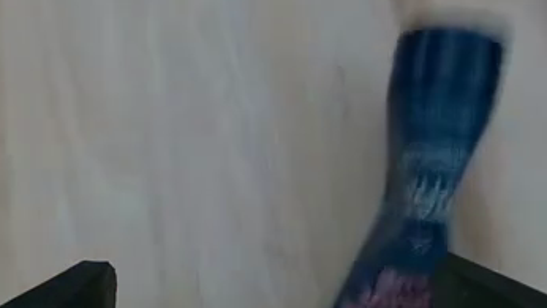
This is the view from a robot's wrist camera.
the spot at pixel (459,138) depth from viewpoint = 135 mm
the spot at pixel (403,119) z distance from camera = 142 mm
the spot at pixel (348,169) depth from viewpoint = 171 mm
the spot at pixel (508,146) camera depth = 175 mm
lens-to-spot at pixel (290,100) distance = 178 mm
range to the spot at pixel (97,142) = 171 mm
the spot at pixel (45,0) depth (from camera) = 187 mm
